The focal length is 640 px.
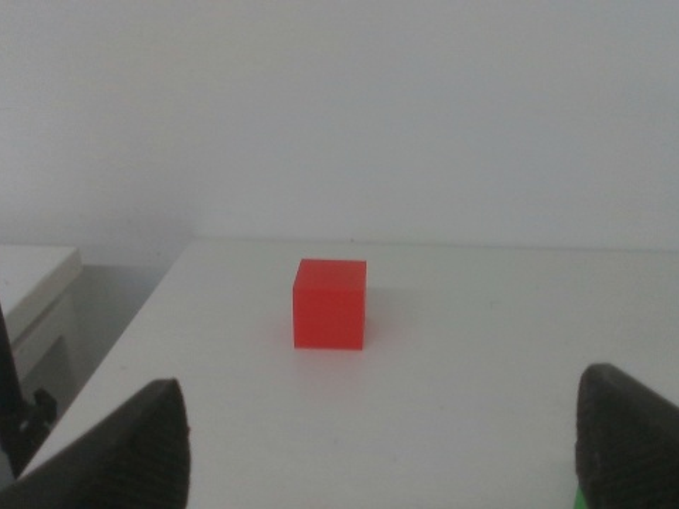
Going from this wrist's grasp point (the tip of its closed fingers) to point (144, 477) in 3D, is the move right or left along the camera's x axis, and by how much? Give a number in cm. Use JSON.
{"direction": "left", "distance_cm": 4.0}

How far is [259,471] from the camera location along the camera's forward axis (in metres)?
0.364

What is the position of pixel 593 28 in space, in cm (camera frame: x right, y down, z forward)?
(22.6, -20.1, 56.1)

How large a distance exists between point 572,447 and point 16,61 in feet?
1.876

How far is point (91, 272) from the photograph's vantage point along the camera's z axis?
0.695m

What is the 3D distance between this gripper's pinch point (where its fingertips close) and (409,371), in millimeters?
337

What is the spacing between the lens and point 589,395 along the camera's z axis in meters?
0.108

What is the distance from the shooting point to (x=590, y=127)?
0.605m

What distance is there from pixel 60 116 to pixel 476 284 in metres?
0.423

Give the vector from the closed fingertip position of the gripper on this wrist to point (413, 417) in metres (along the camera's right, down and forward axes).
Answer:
(0.036, 0.074, 0.282)

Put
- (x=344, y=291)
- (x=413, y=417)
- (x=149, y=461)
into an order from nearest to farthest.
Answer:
(x=149, y=461)
(x=413, y=417)
(x=344, y=291)

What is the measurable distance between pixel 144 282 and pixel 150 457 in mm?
620

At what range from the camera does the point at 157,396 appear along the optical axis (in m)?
0.107

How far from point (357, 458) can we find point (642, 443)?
0.976ft

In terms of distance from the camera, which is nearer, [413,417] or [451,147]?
[413,417]

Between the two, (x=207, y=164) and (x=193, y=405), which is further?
(x=207, y=164)

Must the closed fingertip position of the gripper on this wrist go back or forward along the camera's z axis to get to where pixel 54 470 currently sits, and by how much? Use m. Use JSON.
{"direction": "back", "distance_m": 0.032}

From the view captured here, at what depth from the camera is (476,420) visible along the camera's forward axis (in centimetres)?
39.7

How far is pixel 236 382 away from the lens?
1.450ft

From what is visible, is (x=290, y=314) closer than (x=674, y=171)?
Yes

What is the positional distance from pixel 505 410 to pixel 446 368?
2.31 inches

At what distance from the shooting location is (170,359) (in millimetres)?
468

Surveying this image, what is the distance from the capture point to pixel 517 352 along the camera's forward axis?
465 millimetres

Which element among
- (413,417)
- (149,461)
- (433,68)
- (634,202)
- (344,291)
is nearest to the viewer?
(149,461)

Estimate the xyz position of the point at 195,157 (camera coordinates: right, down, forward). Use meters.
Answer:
(-0.139, -0.094, 0.632)

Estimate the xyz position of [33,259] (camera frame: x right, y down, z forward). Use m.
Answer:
(-0.288, 0.005, 0.624)

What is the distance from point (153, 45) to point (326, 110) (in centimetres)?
16.4
